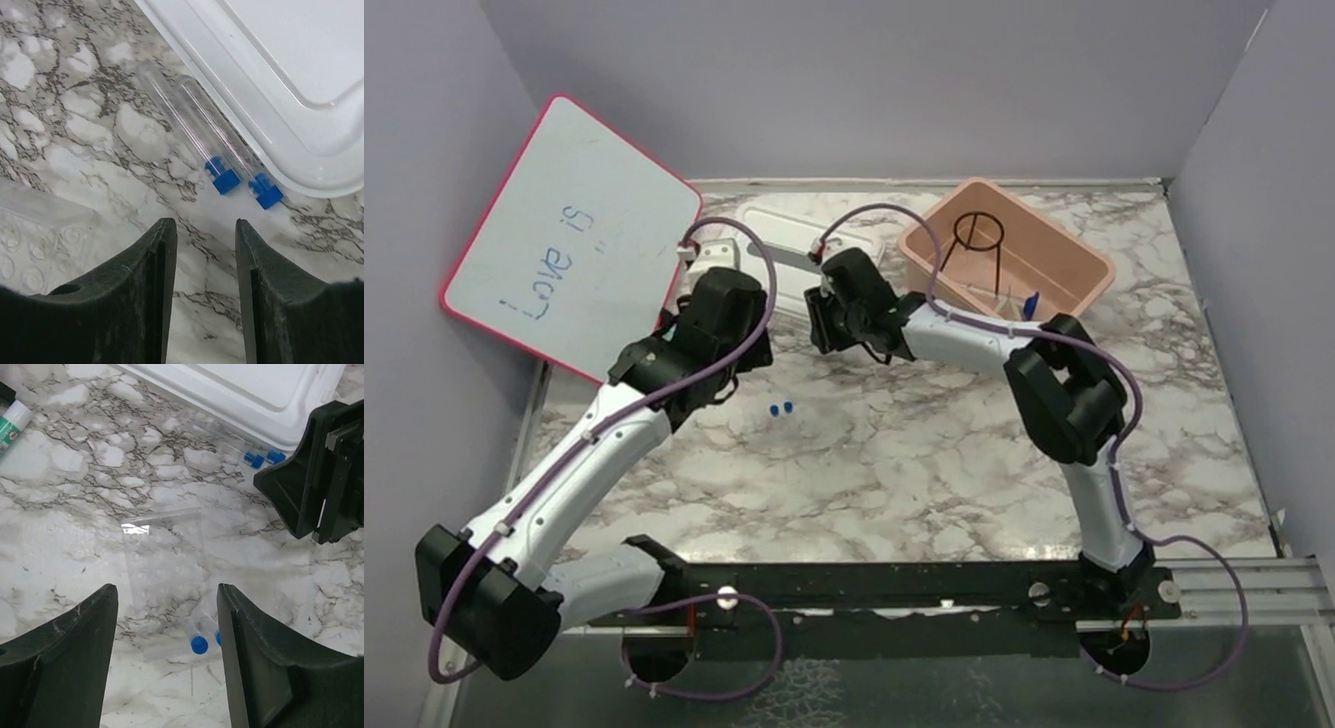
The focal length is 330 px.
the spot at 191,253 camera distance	19 cm.
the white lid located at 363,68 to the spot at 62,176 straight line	18 cm.
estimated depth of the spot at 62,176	21 cm.
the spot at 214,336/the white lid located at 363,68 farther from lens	The spot at 214,336.
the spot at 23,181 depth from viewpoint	22 cm.
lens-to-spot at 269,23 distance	16 cm.
